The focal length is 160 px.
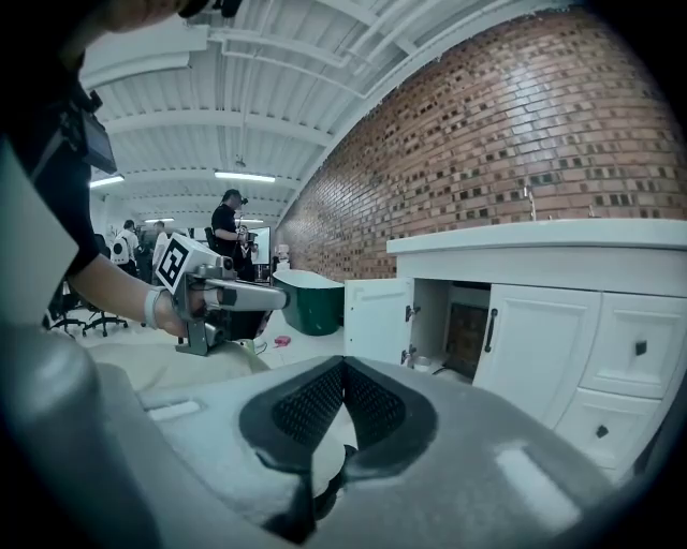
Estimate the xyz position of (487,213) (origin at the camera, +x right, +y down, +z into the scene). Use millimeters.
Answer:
(749, -327, 653)

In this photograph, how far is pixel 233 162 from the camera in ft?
8.49

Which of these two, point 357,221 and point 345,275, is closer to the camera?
point 357,221

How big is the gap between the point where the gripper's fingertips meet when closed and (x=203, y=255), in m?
0.21

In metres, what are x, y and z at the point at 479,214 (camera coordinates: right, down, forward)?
(0.724, -0.330, 0.693)

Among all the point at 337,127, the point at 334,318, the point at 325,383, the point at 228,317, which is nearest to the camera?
the point at 325,383

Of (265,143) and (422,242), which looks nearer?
(422,242)

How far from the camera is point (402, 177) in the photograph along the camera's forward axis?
1.12 m

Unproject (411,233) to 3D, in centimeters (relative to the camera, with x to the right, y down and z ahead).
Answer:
(48.2, -30.9, 109.3)

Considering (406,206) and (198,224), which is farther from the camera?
(198,224)

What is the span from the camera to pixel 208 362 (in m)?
0.16

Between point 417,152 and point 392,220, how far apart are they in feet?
1.83

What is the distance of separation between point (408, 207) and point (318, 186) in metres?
1.99

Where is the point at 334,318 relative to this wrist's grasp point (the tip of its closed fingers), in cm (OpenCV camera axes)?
(-10.5, 42.7, 167.8)

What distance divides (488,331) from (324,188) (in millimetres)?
2575

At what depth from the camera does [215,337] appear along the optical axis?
177mm

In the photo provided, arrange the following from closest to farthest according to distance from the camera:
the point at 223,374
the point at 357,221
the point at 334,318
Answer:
the point at 223,374, the point at 357,221, the point at 334,318

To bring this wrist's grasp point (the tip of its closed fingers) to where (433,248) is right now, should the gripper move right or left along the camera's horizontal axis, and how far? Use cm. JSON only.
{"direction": "right", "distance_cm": 27.9}

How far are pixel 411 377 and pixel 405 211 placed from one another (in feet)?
4.13

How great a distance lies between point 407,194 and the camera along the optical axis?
1.09 m

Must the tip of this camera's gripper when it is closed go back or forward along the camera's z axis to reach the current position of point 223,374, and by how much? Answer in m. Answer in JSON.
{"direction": "forward", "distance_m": 0.044}

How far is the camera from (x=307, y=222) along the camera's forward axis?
9.744 feet

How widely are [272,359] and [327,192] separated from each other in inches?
86.79

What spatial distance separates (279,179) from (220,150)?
150.5 centimetres

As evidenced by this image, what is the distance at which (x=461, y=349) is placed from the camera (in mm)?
788

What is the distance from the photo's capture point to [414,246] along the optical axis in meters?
0.52

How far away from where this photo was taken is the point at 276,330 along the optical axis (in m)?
1.76
